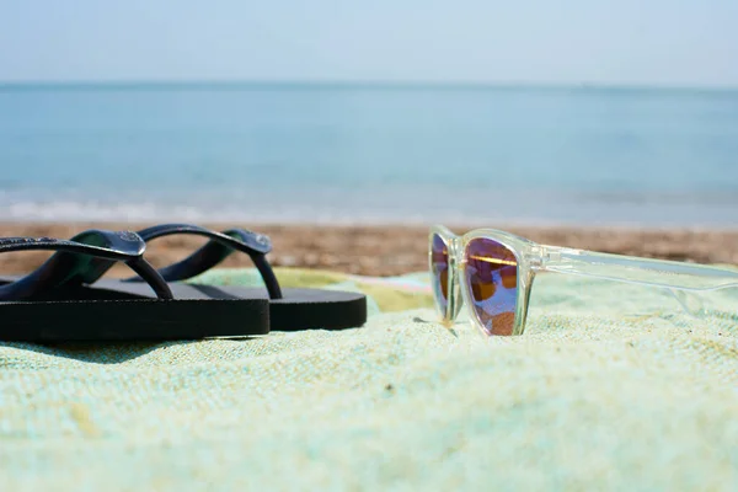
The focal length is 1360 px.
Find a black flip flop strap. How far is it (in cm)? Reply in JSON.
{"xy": [215, 252], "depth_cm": 71.8}
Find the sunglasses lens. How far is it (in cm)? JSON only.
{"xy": [492, 284], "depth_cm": 59.2}
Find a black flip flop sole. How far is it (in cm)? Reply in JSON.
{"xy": [281, 309], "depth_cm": 64.1}
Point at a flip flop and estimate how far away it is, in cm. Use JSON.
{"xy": [256, 249], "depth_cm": 68.4}
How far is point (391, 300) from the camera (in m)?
0.785
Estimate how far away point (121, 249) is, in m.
0.584
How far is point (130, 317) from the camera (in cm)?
55.0
